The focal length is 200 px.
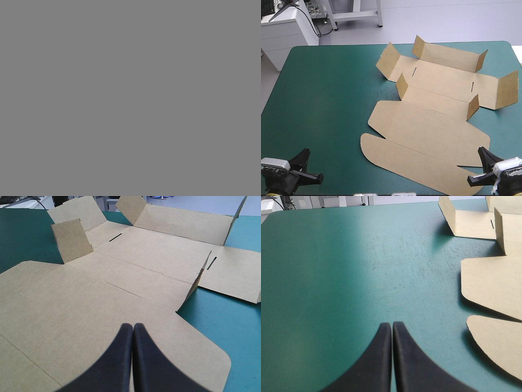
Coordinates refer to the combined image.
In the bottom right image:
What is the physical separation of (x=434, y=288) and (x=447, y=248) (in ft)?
0.52

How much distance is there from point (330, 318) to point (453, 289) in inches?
9.32

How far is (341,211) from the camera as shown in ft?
2.28

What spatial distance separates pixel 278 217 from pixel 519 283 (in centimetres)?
70.7

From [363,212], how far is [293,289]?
1.295ft

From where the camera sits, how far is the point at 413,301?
374mm

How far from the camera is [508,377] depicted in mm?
268

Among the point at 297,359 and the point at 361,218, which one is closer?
the point at 297,359

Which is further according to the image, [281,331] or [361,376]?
[281,331]

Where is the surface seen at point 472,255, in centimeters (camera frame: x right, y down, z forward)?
(19.5, -6.7, 48.2)

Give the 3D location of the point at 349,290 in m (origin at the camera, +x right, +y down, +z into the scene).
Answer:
(-0.081, 0.012, 0.401)

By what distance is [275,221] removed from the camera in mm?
647

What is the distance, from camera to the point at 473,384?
0.864 feet

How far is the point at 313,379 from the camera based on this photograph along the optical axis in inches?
10.73

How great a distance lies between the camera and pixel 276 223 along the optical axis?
63.6 cm

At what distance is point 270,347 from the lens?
310 mm

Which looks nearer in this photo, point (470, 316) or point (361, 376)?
point (361, 376)

